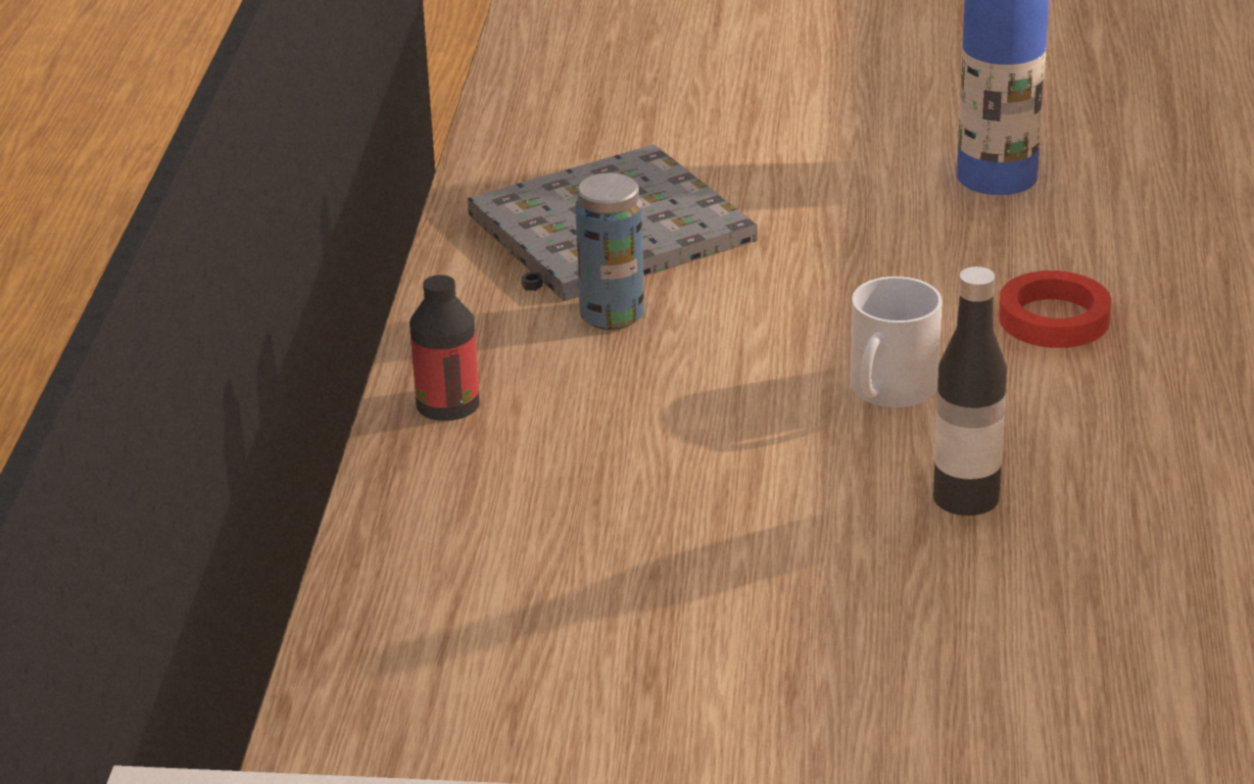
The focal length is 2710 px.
the mug at pixel column 895, row 341 camera distance (metres)	2.54
the surface at column 944, row 303 camera range (metres)	2.73
closer to camera (the surface at column 1032, row 69 vs the surface at column 942, row 362)	surface at column 942, row 362
